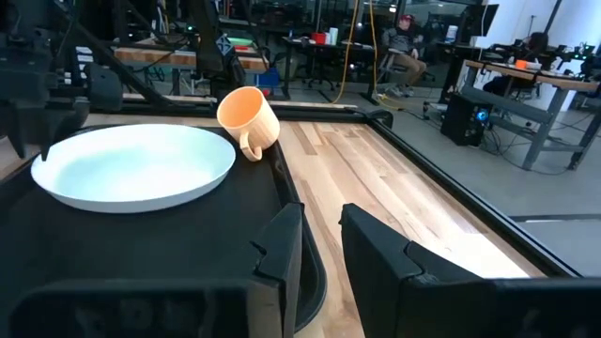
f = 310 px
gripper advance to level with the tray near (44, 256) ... 14.3 centimetres
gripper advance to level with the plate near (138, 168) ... 32.3 centimetres
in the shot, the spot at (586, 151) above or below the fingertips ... Above
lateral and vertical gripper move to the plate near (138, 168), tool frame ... 24.7 centimetres to the left, 10.0 centimetres down
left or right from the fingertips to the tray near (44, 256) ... Left
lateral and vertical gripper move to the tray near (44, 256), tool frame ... 25.2 centimetres to the left, 12.3 centimetres down
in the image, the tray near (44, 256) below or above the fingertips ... Below
